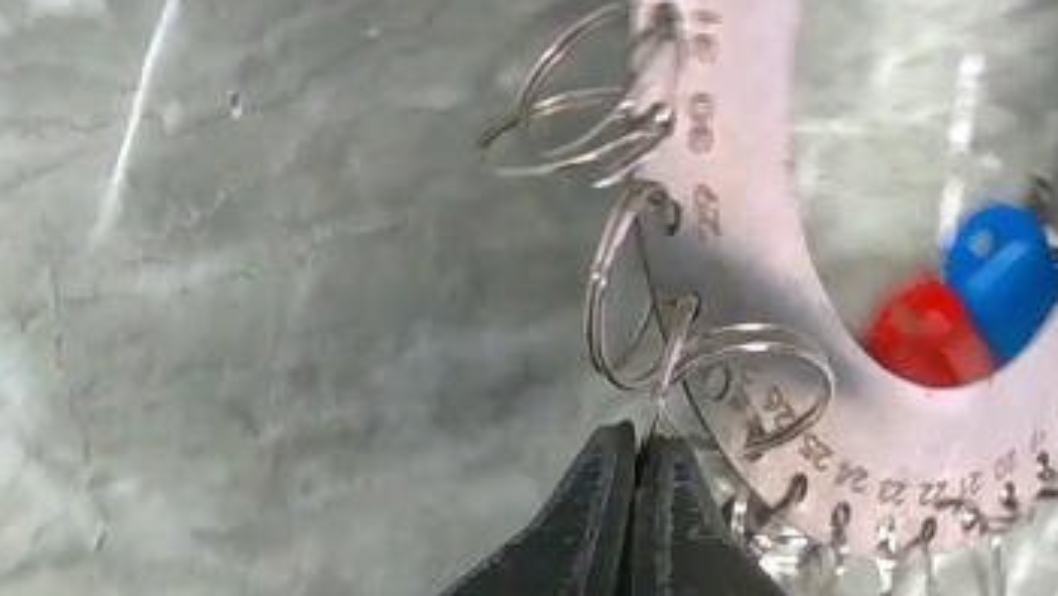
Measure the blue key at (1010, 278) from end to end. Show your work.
Physical span ≈ 2.4 cm
Opposite edges: (972, 217), (1039, 325)
Apparent span = sqrt((1039 - 972)^2 + (325 - 217)^2) = 127 px
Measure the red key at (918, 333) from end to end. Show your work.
Physical span ≈ 1.9 cm
Opposite edges: (896, 293), (948, 385)
Apparent span = sqrt((948 - 896)^2 + (385 - 293)^2) = 106 px
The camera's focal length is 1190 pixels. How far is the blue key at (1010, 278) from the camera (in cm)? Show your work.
Distance from the camera = focal length * physical span / apparent span = 1190 * 2.4 / 127 = 22.5 cm
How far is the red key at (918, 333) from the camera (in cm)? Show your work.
Distance from the camera = focal length * physical span / apparent span = 1190 * 1.9 / 106 = 21.3 cm
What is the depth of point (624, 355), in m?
0.192
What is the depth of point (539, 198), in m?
0.179
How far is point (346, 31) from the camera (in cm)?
15.8
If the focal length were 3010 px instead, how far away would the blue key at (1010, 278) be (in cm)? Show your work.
Distance from the camera = focal length * physical span / apparent span = 3010 * 2.4 / 127 = 56.9 cm
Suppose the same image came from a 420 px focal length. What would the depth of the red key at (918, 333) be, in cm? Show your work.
Distance from the camera = focal length * physical span / apparent span = 420 * 1.9 / 106 = 7.5 cm
